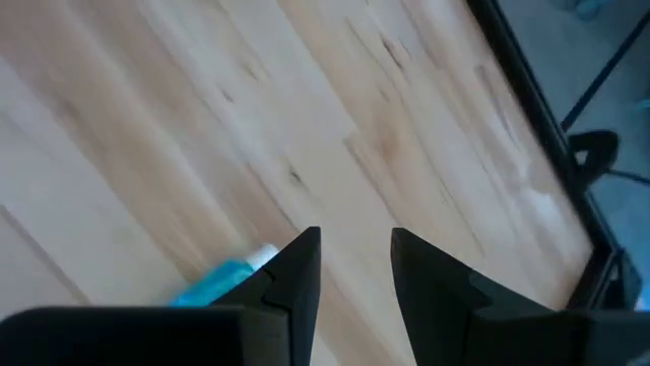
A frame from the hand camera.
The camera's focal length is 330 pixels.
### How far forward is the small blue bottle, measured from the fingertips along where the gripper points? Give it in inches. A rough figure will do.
3 inches

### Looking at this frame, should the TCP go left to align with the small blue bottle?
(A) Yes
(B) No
A

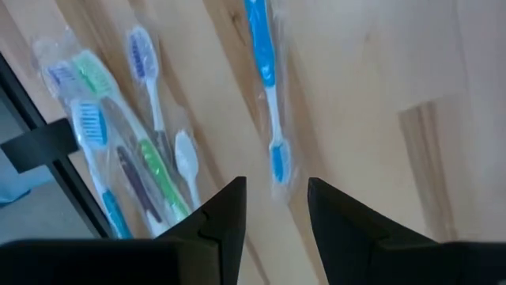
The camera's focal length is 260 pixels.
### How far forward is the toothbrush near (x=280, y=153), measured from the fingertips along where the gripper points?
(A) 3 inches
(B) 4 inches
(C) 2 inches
A

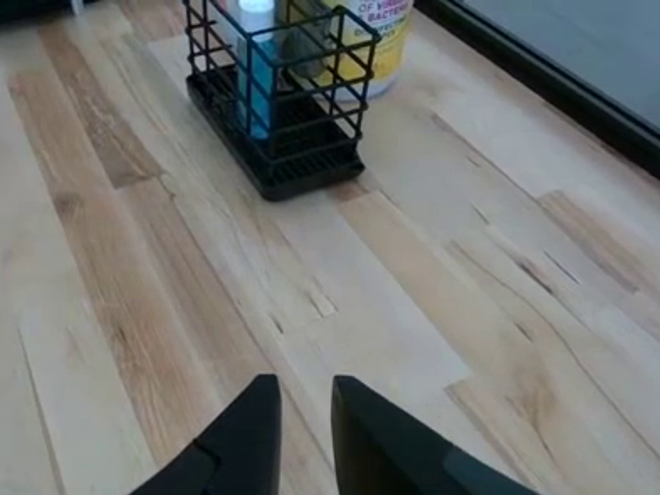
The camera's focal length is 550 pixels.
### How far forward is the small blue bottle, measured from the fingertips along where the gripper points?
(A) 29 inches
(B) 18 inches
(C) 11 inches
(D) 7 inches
C

